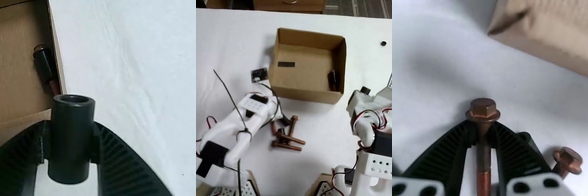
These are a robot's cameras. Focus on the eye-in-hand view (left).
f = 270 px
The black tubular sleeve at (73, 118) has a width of 1.9 centimeters.
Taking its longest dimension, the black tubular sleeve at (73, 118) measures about 4.4 centimeters.
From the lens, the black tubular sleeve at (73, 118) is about 12.6 centimeters away.
